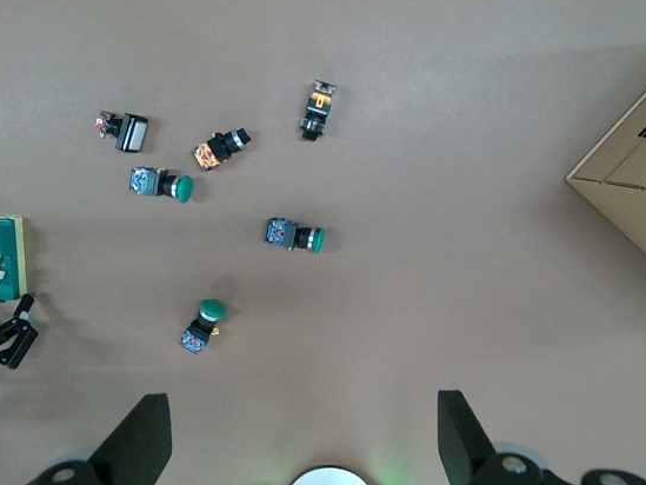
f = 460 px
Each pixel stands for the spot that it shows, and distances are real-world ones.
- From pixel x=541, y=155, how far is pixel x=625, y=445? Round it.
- 19 inches
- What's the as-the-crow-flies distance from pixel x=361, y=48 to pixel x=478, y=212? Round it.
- 11 inches
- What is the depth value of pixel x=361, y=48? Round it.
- 24 inches
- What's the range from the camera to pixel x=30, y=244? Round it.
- 27 inches
